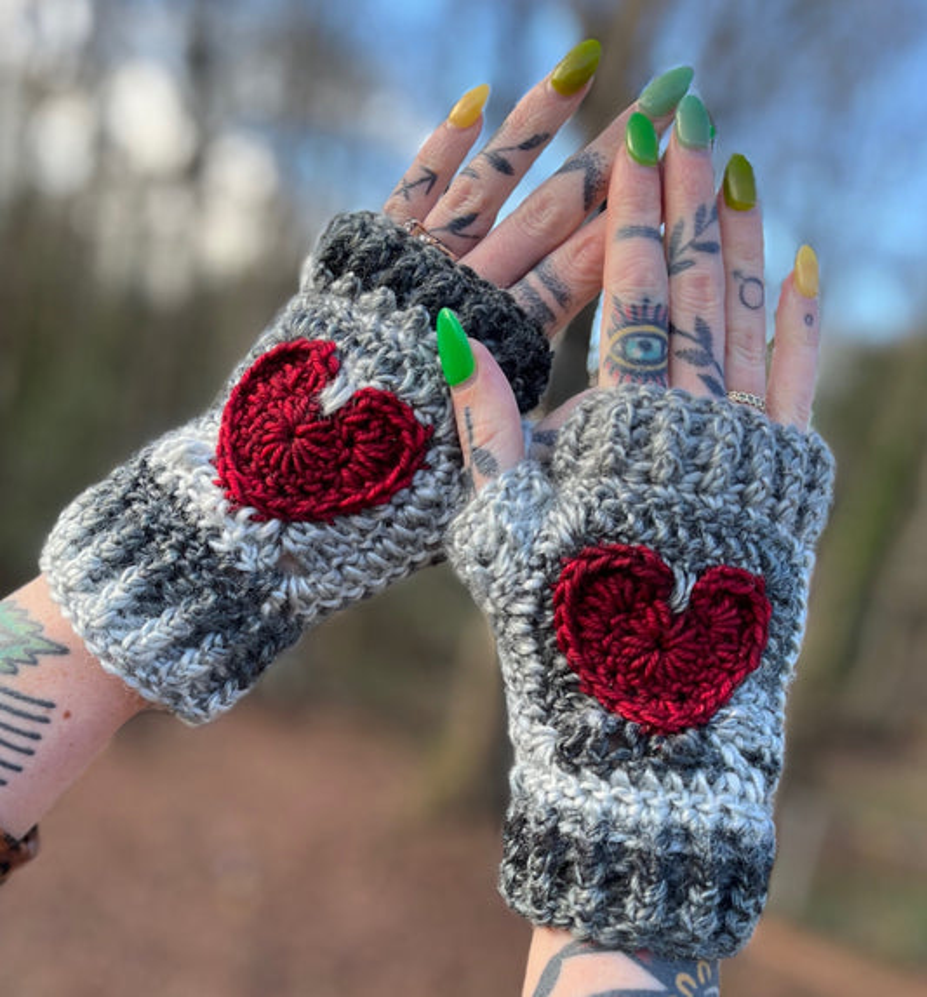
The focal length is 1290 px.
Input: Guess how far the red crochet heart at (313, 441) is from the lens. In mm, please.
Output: 417mm
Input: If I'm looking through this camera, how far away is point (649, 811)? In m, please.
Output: 0.38m
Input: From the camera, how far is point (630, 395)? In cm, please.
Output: 41cm
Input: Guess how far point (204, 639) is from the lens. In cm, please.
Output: 42cm
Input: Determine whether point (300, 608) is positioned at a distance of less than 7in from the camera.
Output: no
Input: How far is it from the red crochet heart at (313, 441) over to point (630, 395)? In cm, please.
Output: 10cm
